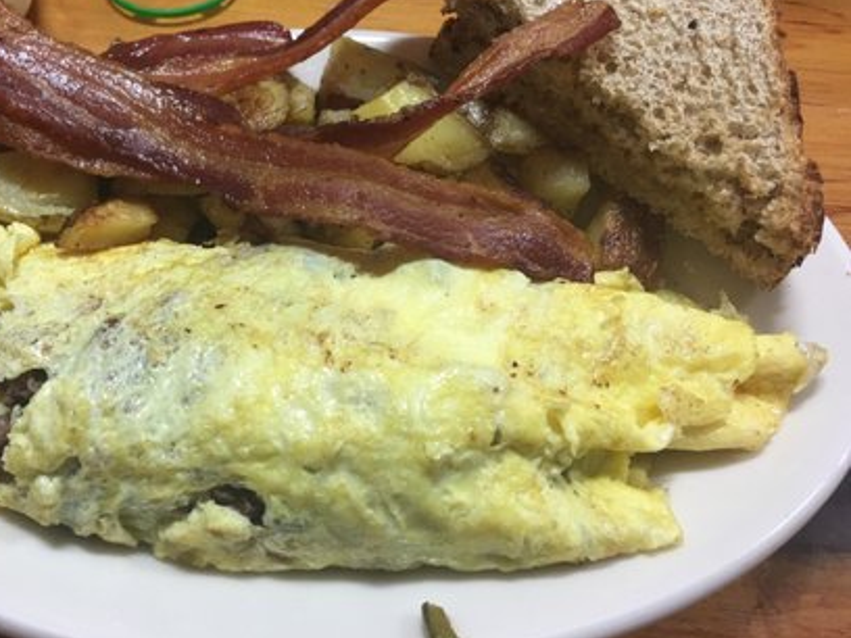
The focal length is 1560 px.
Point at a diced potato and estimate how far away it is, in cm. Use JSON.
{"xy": [434, 140], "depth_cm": 37.9}
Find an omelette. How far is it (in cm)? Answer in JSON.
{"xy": [295, 401], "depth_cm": 31.8}
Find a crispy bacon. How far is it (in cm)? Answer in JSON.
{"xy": [220, 149], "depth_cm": 36.9}
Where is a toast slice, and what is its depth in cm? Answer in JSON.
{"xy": [662, 88], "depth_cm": 37.4}
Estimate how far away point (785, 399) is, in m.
0.34
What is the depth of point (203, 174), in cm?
36.5
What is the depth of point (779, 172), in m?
0.36
